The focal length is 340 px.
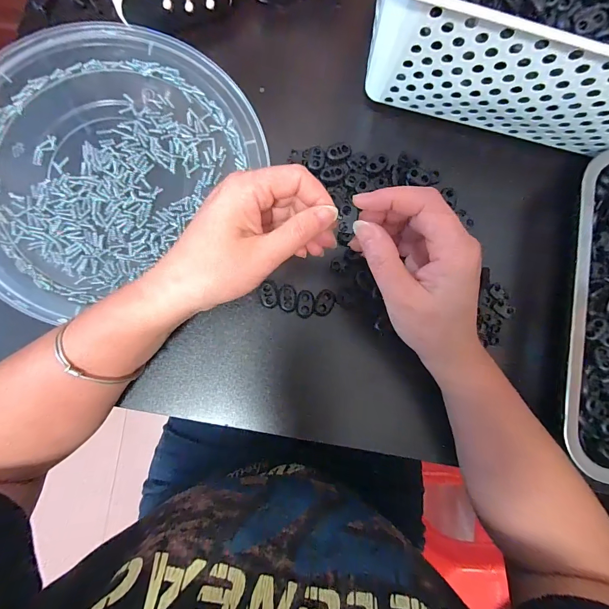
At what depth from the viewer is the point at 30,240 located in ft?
0.89

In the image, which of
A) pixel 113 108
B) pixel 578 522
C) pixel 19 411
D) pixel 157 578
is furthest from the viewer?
pixel 113 108

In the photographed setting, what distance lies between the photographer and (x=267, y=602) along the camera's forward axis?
0.661ft

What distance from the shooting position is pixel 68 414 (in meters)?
0.23

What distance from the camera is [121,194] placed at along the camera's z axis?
0.910ft

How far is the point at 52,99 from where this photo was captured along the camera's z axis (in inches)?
11.15

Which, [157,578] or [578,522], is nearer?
[157,578]

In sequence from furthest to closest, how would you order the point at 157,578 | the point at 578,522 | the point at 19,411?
the point at 578,522 → the point at 19,411 → the point at 157,578

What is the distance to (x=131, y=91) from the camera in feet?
0.94

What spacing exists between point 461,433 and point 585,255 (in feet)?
0.56

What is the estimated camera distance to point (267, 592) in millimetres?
204

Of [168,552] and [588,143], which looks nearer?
[168,552]

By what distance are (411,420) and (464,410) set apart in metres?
0.10

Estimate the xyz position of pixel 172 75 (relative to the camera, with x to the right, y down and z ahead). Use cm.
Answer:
(-11.2, -19.4, 29.1)

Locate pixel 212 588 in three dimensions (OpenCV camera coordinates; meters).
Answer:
(-0.052, 0.161, 0.196)

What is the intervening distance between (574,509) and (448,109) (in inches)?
12.83

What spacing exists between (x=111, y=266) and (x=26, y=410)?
11.5cm

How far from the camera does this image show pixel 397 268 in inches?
8.10

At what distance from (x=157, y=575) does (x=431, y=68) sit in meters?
0.37

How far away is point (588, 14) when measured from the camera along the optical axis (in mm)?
272

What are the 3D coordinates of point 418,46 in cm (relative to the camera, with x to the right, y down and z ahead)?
(7.8, -17.6, 23.5)

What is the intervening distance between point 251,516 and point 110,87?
0.35 m
